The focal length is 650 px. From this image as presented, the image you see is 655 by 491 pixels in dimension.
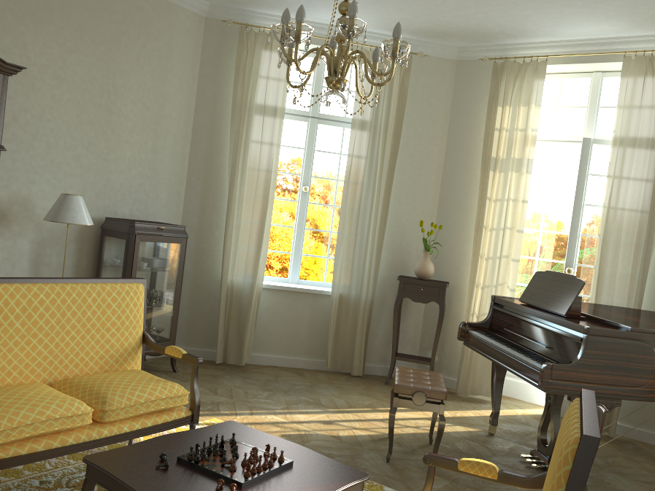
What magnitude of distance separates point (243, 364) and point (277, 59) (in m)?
3.10

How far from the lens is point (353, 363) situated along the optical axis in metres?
6.78

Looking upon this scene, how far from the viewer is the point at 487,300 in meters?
6.47

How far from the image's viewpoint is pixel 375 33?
6.74 m

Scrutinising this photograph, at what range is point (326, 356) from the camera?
6.76 m

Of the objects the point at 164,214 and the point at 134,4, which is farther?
the point at 164,214

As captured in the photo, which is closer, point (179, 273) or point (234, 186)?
point (179, 273)

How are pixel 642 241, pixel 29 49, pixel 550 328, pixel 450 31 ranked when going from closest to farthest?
pixel 550 328 → pixel 29 49 → pixel 642 241 → pixel 450 31

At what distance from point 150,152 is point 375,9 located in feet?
8.28

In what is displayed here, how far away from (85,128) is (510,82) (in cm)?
405

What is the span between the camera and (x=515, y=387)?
22.1 ft

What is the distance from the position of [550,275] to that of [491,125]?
2.27 meters

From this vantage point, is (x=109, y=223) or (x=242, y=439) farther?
(x=109, y=223)

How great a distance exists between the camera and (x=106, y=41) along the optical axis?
18.9 ft

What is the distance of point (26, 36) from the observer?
518 cm

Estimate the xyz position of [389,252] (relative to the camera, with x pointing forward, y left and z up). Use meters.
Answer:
(6.99, -0.67, -0.07)

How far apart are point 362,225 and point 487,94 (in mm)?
1890

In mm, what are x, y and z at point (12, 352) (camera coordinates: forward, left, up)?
(3377, 1635, -558)

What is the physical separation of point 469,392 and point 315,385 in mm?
1575

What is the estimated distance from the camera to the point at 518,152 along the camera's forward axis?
6.34 meters

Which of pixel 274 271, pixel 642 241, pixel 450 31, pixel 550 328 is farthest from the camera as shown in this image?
pixel 274 271

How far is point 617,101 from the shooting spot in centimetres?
583

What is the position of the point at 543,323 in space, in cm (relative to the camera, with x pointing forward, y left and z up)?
(456, -153, -55)
